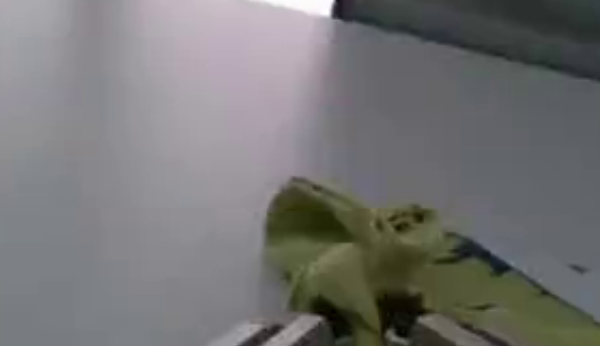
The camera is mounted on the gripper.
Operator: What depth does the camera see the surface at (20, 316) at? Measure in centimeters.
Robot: ~21.5 centimeters
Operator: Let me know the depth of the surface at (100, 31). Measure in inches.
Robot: ~19.0 inches
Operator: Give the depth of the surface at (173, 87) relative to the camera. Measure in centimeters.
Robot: ~41.2 centimeters
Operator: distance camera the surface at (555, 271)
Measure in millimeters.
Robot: ~301 millimeters
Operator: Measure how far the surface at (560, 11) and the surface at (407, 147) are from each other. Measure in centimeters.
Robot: ~112.6 centimeters
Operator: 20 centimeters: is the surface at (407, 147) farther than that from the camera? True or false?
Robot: True
